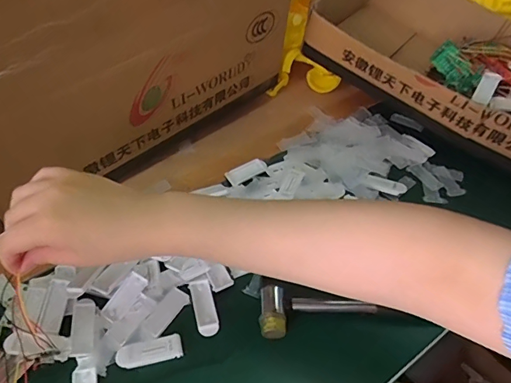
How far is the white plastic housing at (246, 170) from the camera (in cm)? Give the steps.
Edges: (227, 181), (265, 162)
True span ≈ 5.2 cm
Span in pixels = √((265 - 227)² + (181 - 162)²) = 42 px
Focal length ≈ 420 px
Depth = focal length · true span / span in pixels = 420 · 5.2 / 42 = 52.0 cm
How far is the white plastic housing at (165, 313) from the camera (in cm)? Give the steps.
Edges: (183, 291), (144, 335)
True span ≈ 5.6 cm
Span in pixels = √((183 - 144)² + (335 - 291)²) = 59 px
Depth = focal length · true span / span in pixels = 420 · 5.6 / 59 = 39.9 cm
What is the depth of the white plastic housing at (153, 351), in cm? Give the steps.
Edges: (114, 360), (181, 344)
True span ≈ 6.2 cm
Span in pixels = √((181 - 114)² + (360 - 344)²) = 69 px
Depth = focal length · true span / span in pixels = 420 · 6.2 / 69 = 37.7 cm
